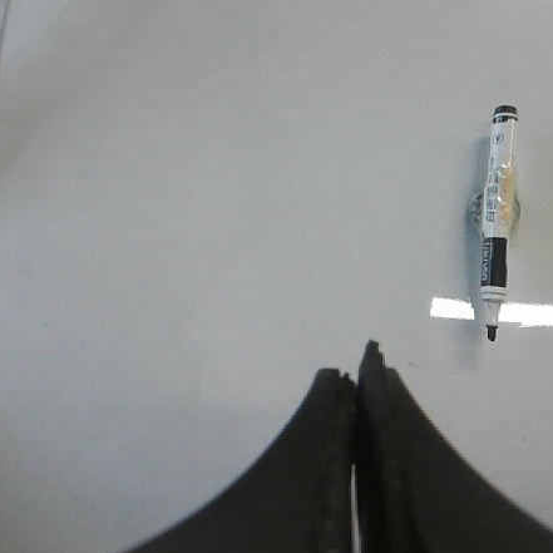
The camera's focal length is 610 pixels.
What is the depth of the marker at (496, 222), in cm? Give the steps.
True span ≈ 12.8 cm
Endpoints: (485, 322), (510, 105)
Span in pixels = √((510 − 485)² + (322 − 105)²) = 218 px
Distance from the camera = focal length × true span ÷ span in pixels = 610 × 12.8 ÷ 218 = 35.8 cm
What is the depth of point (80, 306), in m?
0.380
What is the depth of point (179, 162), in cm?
39.1
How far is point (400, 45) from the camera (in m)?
0.398
